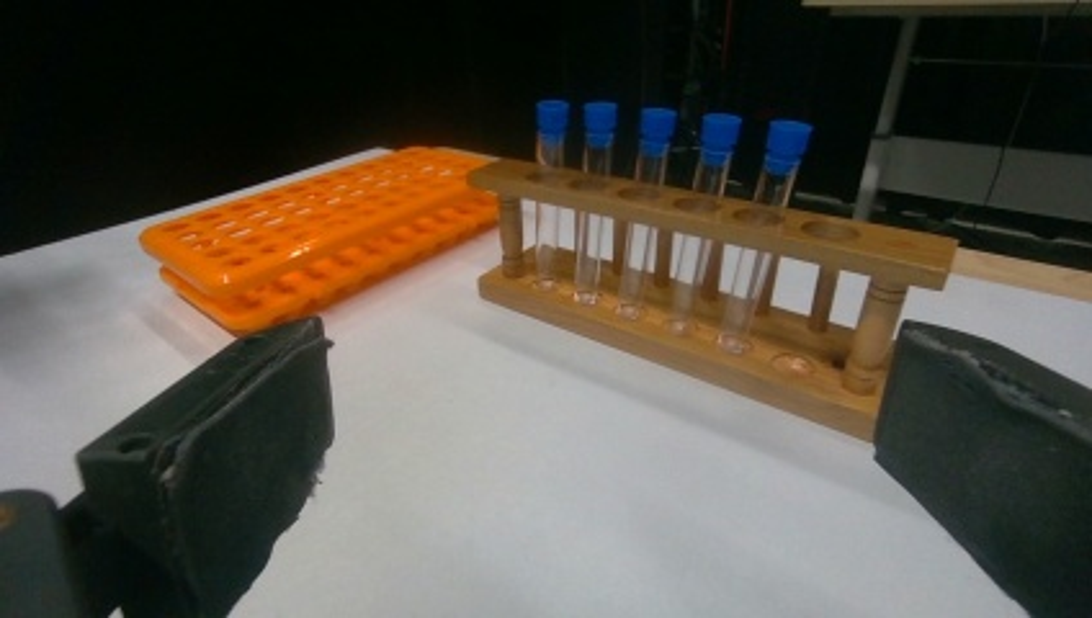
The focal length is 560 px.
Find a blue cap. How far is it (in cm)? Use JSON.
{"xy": [786, 140], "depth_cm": 22.9}
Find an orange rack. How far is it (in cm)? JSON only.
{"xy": [271, 253], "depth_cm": 33.2}
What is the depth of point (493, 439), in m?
0.26
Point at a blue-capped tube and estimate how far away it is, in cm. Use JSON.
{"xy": [658, 119], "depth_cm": 25.9}
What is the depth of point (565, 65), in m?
1.54
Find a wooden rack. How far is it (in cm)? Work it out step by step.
Position in the image: (809, 369)
Edges: (683, 372), (714, 199)
Apparent span = √((714 − 683)² + (372 − 199)²) = 176 px
Physical span ≈ 8.9 cm
Depth = focal length × physical span / apparent span = 560 × 8.9 / 176 = 28.3 cm
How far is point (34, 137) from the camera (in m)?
0.91
